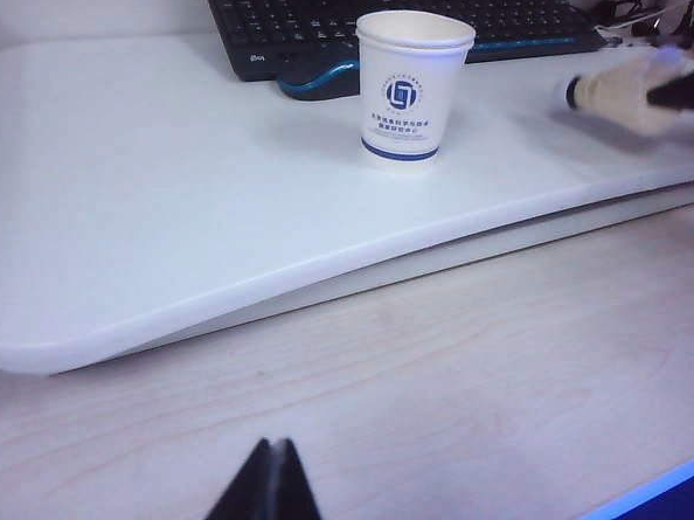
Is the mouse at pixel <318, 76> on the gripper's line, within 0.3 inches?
No

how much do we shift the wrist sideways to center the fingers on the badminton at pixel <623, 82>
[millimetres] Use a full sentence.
The off-center distance of the badminton at pixel <623, 82> from the gripper centerline is 219 millimetres to the right.

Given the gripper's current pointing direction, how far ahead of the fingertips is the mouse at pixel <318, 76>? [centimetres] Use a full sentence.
Ignoring sideways offset, the mouse at pixel <318, 76> is ahead of the fingertips along the tool axis by 40.5 centimetres.

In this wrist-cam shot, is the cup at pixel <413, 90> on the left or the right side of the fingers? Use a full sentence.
Compared with the jaws, the cup at pixel <413, 90> is off to the right.

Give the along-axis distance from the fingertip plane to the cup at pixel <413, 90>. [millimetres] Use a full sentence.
Projected onto the approach axis, the distance from the fingertips to the cup at pixel <413, 90> comes to 260 millimetres.

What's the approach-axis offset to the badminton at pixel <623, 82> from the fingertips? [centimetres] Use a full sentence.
The approach depth from the fingertips to the badminton at pixel <623, 82> is about 33.2 centimetres.

